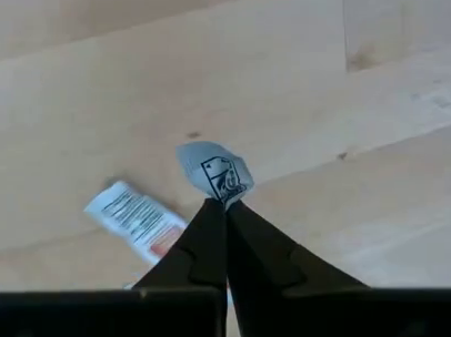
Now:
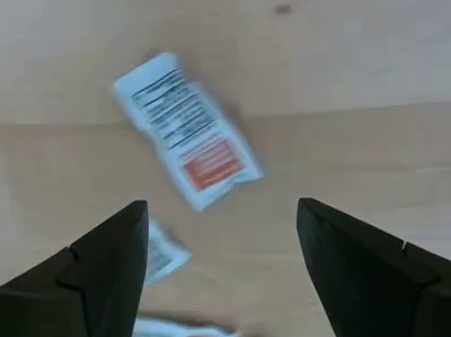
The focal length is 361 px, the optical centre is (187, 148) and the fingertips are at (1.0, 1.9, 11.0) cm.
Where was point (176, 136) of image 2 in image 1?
[139, 230]
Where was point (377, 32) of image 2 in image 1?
[260, 133]
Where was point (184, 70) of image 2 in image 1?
[132, 188]
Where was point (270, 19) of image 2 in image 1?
[186, 141]
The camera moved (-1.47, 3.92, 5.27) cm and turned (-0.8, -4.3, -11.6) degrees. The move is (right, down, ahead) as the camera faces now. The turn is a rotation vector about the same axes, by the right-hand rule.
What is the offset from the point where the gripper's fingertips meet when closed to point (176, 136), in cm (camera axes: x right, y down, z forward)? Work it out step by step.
In image 1: (139, 230)
Lens distortion: small
Without the rotation = (139, 230) rotated by (0.8, 4.3, 11.6) degrees = (151, 216)
Disparity in y = 216 − 136 = 80 px
Pixels from centre = 216 − 148 = 68 px
Depth = (focal length × move down − pixels from centre × move ahead) / disparity = (361 × 3.92 − 68 × 5.27) / 80 = (1415.12 − 358.36) / 80 = 1056.76 / 80 = 13.2 cm
Right of the camera = (x − centre x) × depth / focal length = (176 − 187) × 13.2 / 361 = -0.4 cm
Down from the camera = (y − centre y) × depth / focal length = (136 − 148) × 13.2 / 361 = -0.4 cm
Offset = (right, down, depth) − fingertips = (-0.4, -0.4, 13.2) − (1.0, 1.9, 11.0) = (-1.4, -2.3, 2.2) cm
Would the fingertips close on that exact spot? no
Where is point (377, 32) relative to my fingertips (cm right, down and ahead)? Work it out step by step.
In image 1: (260, 133)
Lens distortion: small
Without the rotation = (260, 133) rotated by (0.8, 4.3, 11.6) degrees = (291, 146)
Disparity in y = 146 − 32 = 114 px
Pixels from centre = 146 − 148 = -2 px
Depth = (focal length × move down − pixels from centre × move ahead) / disparity = (361 × 3.92 − (-2) × 5.27) / 114 = (1415.12 − (-10.54)) / 114 = 1425.66 / 114 = 12.5 cm
Right of the camera = (x − centre x) × depth / focal length = (377 − 187) × 12.5 / 361 = 6.6 cm
Down from the camera = (y − centre y) × depth / focal length = (32 − 148) × 12.5 / 361 = -4.0 cm
Offset = (right, down, depth) − fingertips = (6.6, -4.0, 12.5) − (1.0, 1.9, 11.0) = (5.6, -5.9, 1.5) cm
Would the fingertips close on that exact spot? no
